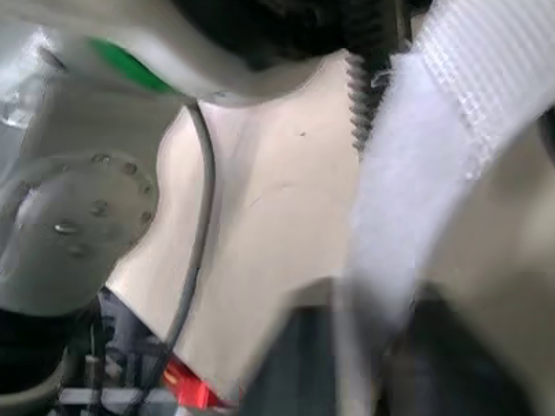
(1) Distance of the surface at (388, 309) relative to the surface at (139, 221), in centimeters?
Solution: 12.4cm
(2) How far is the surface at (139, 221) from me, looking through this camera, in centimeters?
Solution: 18.4cm
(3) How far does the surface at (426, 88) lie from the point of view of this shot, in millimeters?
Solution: 71mm
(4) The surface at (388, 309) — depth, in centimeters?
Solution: 7.7cm
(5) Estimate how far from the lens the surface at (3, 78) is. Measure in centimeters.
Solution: 14.4cm
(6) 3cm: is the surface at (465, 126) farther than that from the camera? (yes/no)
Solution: yes
